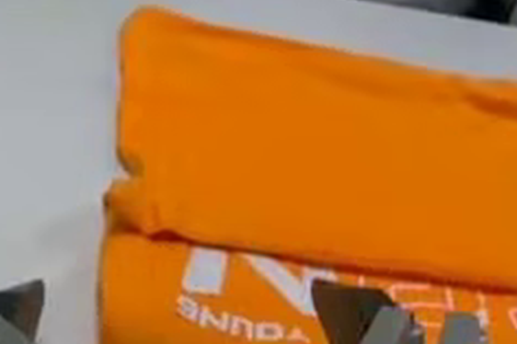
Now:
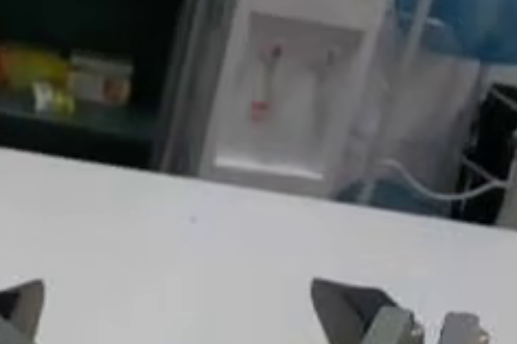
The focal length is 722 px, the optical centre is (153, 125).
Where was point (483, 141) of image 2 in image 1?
[480, 2]
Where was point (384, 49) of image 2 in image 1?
out of view
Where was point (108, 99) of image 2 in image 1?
out of view
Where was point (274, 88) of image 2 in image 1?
out of view
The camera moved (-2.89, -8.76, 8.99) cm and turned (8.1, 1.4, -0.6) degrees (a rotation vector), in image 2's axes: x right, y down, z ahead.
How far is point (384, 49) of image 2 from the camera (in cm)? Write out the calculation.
Same point in image 1: out of view, so can't triangulate
Depth by eye ≈ 183.0 cm
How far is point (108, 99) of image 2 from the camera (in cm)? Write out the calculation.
Same point in image 1: out of view, so can't triangulate
Depth by eye ≈ 167.8 cm
